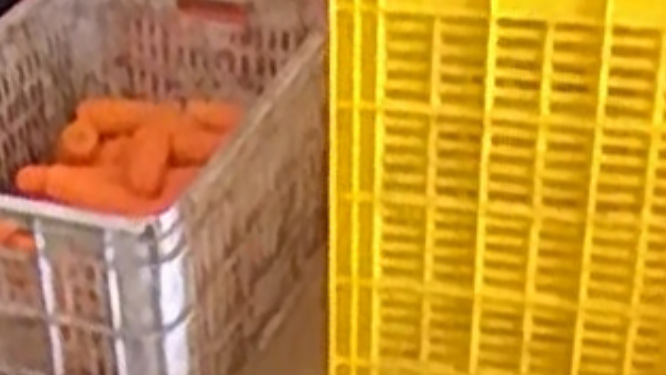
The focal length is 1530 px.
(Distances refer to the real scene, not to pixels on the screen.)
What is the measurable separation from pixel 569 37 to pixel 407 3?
12.1 centimetres

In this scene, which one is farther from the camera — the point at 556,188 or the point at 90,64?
the point at 90,64

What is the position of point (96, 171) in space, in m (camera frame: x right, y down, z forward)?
(-0.242, -0.016, 1.555)

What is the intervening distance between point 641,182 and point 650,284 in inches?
3.81

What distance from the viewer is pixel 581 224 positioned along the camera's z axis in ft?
3.98

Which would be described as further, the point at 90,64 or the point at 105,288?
the point at 90,64

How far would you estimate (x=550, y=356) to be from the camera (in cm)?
127.8

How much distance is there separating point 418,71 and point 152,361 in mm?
370

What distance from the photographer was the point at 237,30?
1.75 meters

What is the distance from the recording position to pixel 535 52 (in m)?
1.15

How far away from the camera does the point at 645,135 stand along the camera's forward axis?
3.832 ft

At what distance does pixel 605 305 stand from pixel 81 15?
2.462 feet

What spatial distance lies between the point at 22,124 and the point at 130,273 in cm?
41.2

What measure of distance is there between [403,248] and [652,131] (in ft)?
0.72

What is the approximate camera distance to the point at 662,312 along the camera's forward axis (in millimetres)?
1255

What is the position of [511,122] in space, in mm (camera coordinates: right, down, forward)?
(136, -50, 1184)

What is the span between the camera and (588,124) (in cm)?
117.7

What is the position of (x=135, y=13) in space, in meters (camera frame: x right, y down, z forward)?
(-0.228, -0.200, 1.745)

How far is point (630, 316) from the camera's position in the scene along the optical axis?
1.24m

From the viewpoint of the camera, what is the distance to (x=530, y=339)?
1.27 metres
